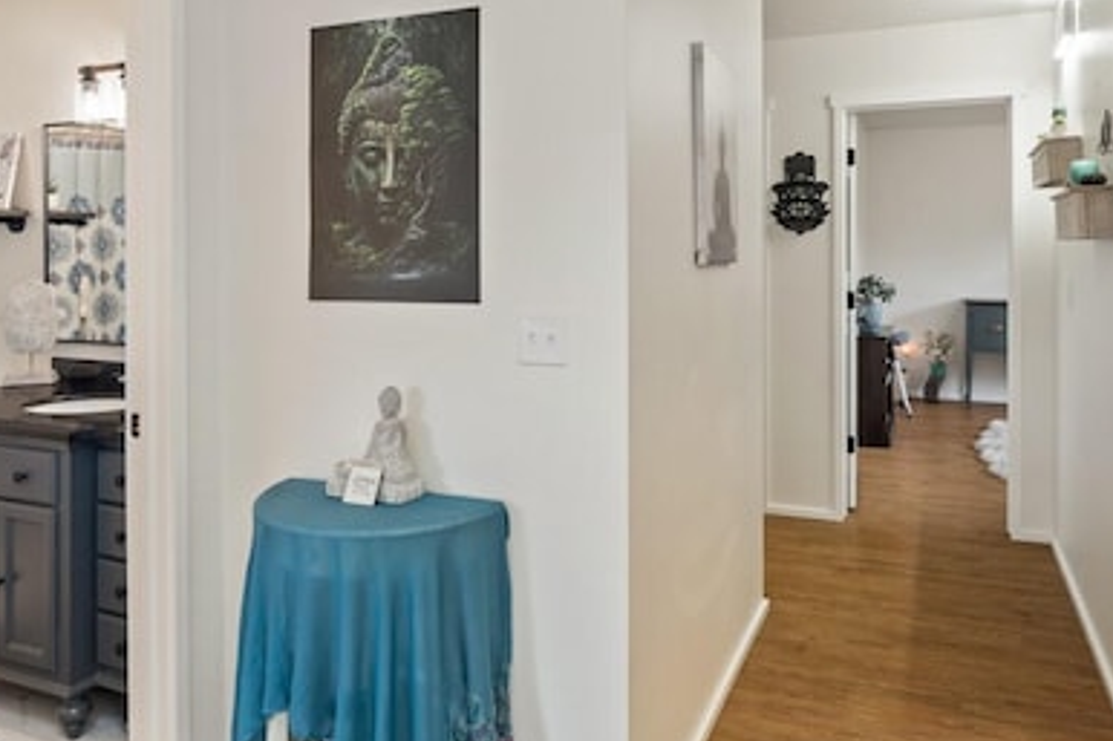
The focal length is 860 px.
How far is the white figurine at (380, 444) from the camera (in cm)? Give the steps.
Endpoints: (388, 385), (388, 504)
Physical span ≈ 26.6 cm
Span in pixels = 504 - 385 = 119 px
Distance = focal length * physical span / span in pixels = 860 * 26.6 / 119 = 192.2 cm
